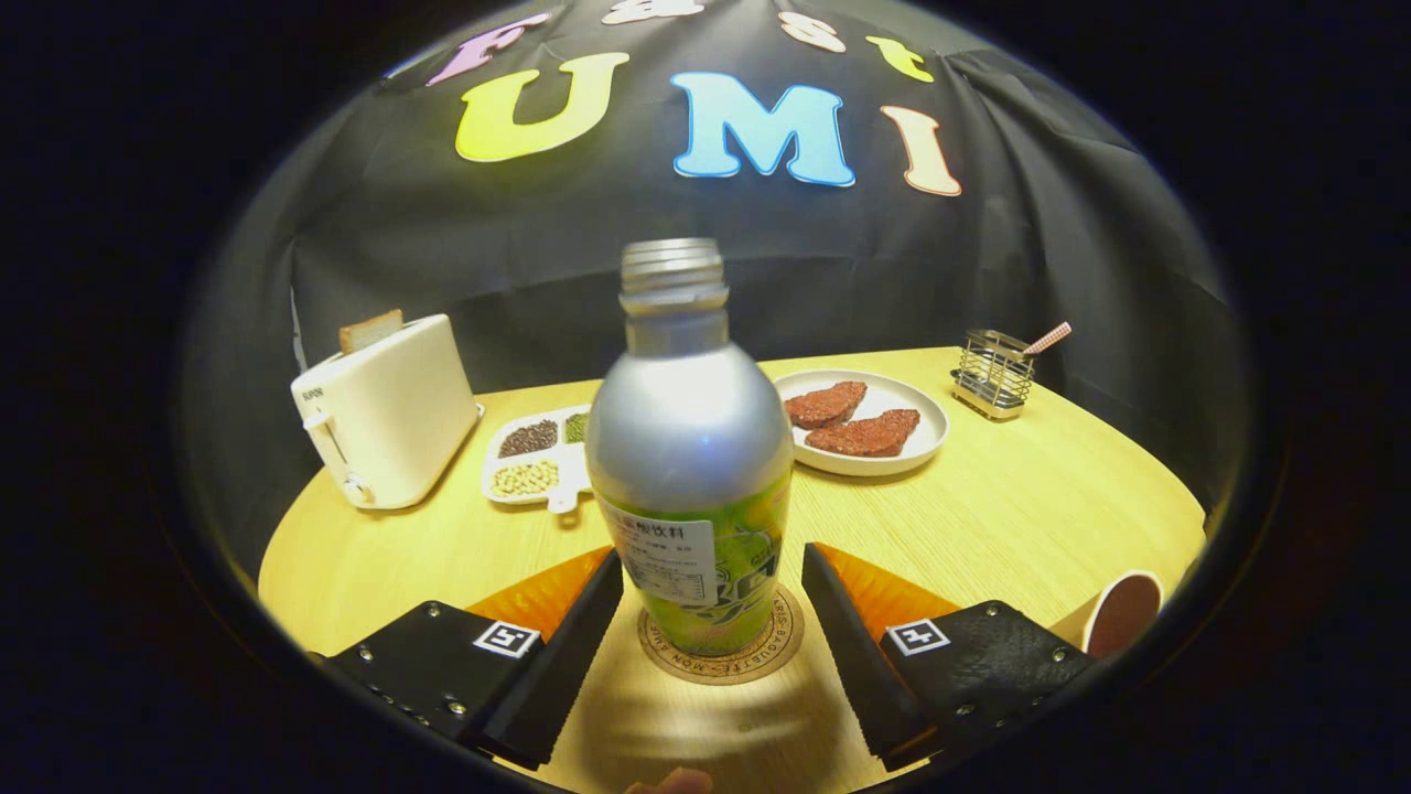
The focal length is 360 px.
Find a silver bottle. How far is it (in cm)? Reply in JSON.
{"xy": [688, 442], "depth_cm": 7.6}
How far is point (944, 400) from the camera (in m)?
0.388
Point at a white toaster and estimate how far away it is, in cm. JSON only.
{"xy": [419, 417], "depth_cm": 24.3}
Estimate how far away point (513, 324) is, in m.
0.483
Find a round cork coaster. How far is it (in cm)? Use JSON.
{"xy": [718, 671], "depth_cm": 11.9}
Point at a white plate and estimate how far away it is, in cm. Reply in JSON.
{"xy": [889, 395], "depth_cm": 37.7}
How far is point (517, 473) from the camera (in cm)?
27.3
